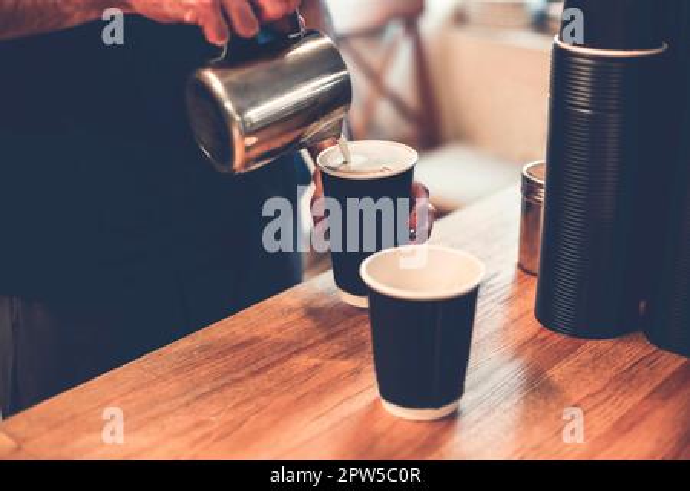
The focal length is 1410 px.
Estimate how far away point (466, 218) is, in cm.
125.2
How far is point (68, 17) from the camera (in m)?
1.11
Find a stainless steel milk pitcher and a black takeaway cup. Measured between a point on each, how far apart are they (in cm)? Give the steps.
Stainless steel milk pitcher: at (269, 100), depth ≈ 96.9 cm
Black takeaway cup: at (422, 327), depth ≈ 90.2 cm
Gap across the image ≈ 18.3 cm
Depth gap = 96.9 − 90.2 = 6.7 cm
Distance = √(gap across the image² + depth gap²) = √(18.3² + 6.7²) = 19.5 cm
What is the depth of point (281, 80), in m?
0.98
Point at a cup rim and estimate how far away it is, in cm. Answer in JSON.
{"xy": [423, 295], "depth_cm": 89.0}
